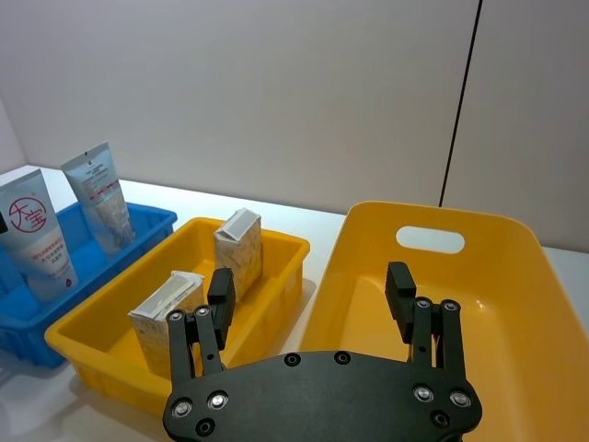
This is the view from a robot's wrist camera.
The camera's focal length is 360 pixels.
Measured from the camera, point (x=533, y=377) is 32.3 centimeters away.
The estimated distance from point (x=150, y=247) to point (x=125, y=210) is 6.8 centimeters.
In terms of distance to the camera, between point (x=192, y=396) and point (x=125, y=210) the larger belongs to point (x=125, y=210).
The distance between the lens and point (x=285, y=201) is 69.6 centimeters.
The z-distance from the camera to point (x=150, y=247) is 48.4 centimeters.
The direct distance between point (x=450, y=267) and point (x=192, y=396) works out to 41.7 centimeters.
